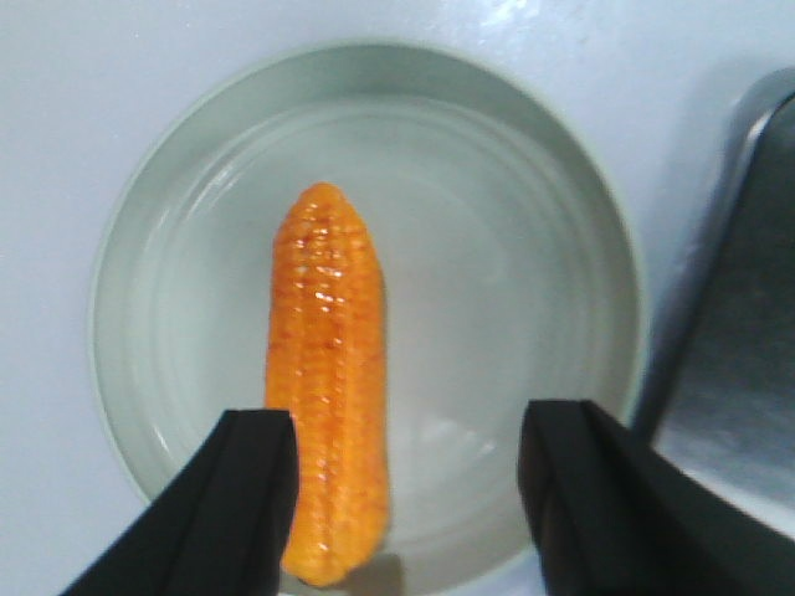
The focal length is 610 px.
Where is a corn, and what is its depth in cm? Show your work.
Position in the image: (327, 366)
Edge pixels: (265, 385), (383, 382)
Size in pixels = √((383 − 265)² + (385 − 382)²) = 118 px
Actual size ≈ 3.8 cm
Distance = focal length × actual size ÷ size in pixels = 610 × 3.8 ÷ 118 = 19.6 cm
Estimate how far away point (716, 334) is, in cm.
17.7
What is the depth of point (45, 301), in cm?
26.3
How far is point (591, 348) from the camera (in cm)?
20.5
